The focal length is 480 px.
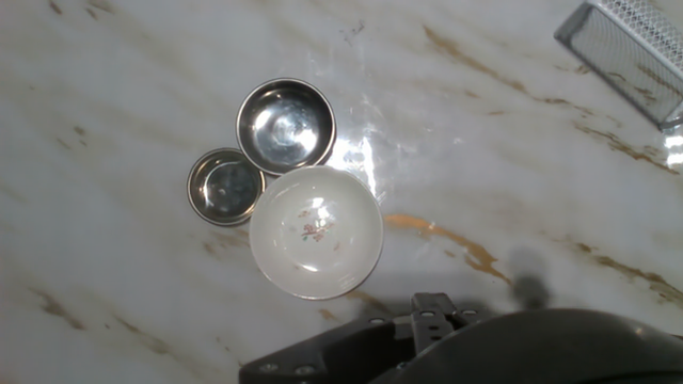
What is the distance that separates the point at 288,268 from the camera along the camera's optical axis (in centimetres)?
38.0

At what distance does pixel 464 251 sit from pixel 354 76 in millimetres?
166

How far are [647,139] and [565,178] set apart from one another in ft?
0.237

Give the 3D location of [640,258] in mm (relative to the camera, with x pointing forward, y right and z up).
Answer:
(377, 228, -50)

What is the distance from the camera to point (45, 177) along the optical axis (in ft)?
1.294

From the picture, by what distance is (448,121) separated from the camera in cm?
38.9

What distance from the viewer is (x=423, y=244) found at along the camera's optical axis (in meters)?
0.383

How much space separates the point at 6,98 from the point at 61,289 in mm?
165

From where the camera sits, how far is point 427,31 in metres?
0.395

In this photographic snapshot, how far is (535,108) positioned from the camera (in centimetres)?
38.8

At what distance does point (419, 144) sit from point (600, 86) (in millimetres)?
151

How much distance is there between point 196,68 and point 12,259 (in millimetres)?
214

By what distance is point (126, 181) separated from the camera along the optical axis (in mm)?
392

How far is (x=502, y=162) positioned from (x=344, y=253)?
0.145 m

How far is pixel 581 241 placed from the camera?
14.94 inches

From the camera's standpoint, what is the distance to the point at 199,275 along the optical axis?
0.385 m

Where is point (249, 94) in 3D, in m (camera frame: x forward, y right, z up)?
(0.388, -0.080, 0.080)

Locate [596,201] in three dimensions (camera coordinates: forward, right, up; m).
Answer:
(0.381, 0.195, -0.006)
